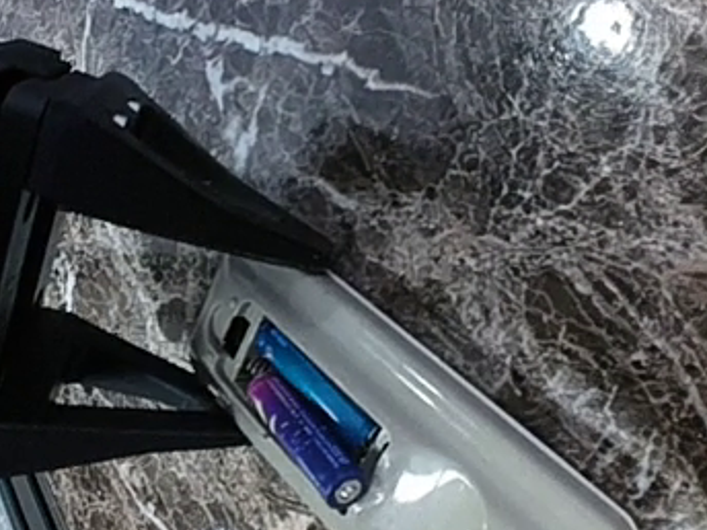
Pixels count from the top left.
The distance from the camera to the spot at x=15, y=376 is 16.7 cm.
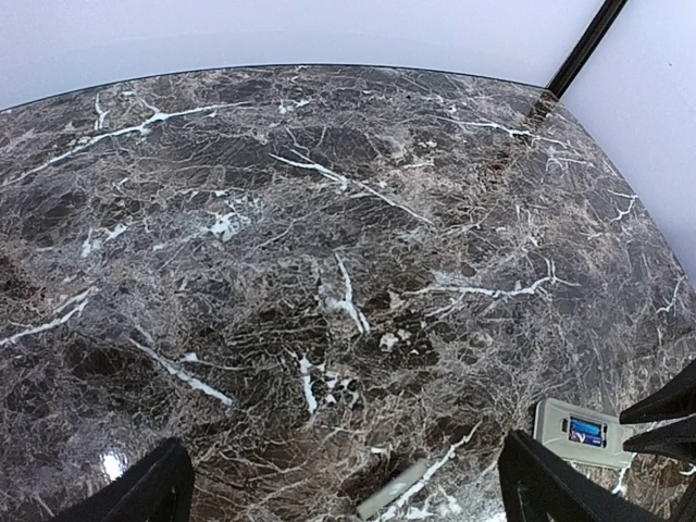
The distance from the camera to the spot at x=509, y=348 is 30.0 cm.
